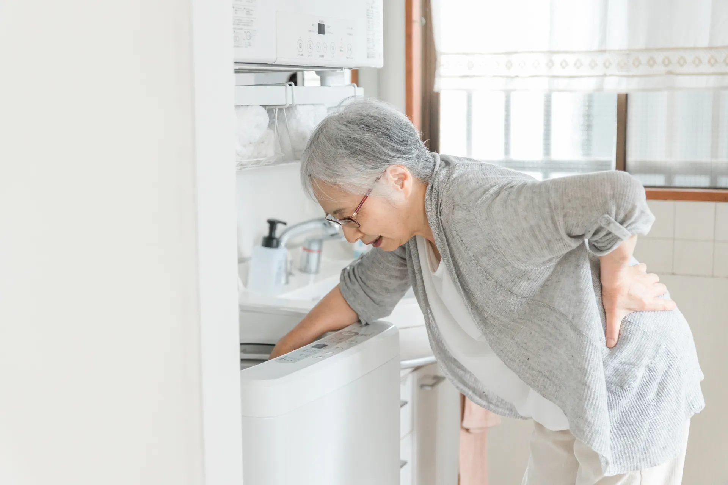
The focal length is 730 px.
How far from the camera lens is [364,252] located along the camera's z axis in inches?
88.6

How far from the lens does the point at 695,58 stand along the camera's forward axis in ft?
7.01

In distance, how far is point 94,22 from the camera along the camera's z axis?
82 centimetres

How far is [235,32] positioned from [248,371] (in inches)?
23.3

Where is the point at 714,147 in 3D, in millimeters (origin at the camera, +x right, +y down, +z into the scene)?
(1092, -295, 2256)

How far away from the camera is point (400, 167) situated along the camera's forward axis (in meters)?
1.24

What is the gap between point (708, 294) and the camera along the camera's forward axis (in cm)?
223

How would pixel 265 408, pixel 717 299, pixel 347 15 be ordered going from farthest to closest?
pixel 717 299 → pixel 347 15 → pixel 265 408

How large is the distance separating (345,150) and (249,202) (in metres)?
0.92

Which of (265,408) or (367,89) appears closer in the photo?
(265,408)

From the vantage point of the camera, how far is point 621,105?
236 centimetres

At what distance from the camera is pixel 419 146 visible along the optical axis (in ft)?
4.19

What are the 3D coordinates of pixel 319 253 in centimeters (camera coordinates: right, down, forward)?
(-13, 3, 210)

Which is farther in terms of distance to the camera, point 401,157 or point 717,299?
point 717,299

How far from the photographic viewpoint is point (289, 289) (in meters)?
1.97

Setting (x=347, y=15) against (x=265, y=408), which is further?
(x=347, y=15)

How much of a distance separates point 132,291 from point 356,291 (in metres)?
0.66

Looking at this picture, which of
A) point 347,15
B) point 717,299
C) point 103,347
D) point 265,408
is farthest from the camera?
point 717,299

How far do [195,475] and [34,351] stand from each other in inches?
10.7

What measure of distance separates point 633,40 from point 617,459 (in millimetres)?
1461

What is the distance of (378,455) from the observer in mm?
1371

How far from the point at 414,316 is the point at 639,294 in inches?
23.1

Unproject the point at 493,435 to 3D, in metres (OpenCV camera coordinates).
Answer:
(0.45, 0.67, 2.51)
